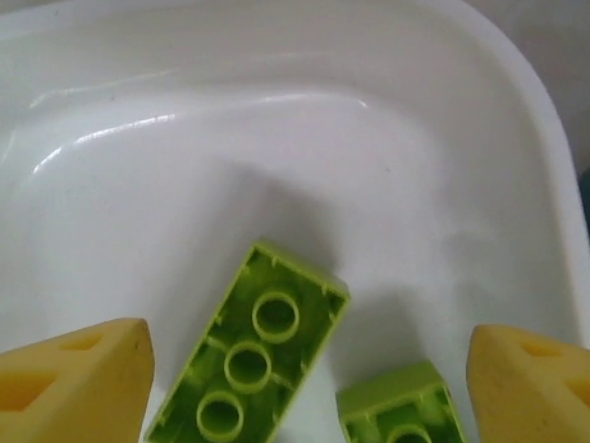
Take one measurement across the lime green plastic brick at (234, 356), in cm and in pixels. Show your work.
Real size ~ 3.0 cm
Endpoints: (201, 338), (295, 390)
Apparent size = sqrt((295 - 201)**2 + (390 - 338)**2) = 107 px
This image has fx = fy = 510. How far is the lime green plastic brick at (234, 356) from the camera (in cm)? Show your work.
Distance from the camera = focal length * real size / apparent size = 510 * 3.0 / 107 = 14.3 cm
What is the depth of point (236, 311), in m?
0.14
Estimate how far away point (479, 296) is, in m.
0.15
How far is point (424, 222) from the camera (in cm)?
15.9
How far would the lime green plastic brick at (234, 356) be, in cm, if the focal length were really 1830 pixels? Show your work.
Distance from the camera = focal length * real size / apparent size = 1830 * 3.0 / 107 = 51.3 cm
